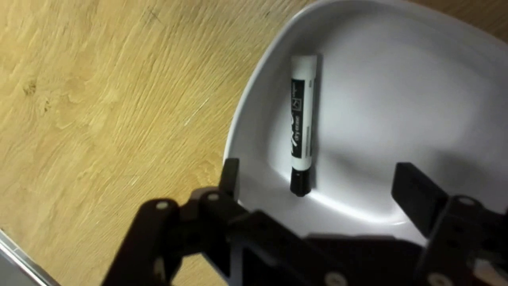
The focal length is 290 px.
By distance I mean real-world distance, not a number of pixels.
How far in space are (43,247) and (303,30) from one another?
1.814ft

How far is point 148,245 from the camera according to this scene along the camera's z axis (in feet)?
0.29

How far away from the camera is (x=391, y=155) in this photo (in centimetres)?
22.9

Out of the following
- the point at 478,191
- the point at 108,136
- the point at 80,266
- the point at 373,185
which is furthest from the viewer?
the point at 80,266

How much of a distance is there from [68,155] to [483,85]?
423mm

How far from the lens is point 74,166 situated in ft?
1.21

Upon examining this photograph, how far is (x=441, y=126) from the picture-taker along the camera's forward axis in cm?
20.9

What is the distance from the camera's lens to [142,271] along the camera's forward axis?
0.08 m

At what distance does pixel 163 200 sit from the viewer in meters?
0.11

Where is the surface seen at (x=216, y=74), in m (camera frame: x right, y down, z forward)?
(-0.034, -0.061, 0.253)

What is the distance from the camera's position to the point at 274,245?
0.273 ft

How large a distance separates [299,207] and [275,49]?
141 mm

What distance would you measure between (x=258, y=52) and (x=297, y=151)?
85 mm

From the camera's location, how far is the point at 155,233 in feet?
0.30

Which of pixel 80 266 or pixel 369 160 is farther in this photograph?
pixel 80 266

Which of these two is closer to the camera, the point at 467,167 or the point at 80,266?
the point at 467,167

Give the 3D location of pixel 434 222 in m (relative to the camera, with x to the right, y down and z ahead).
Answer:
(0.077, 0.034, 0.125)
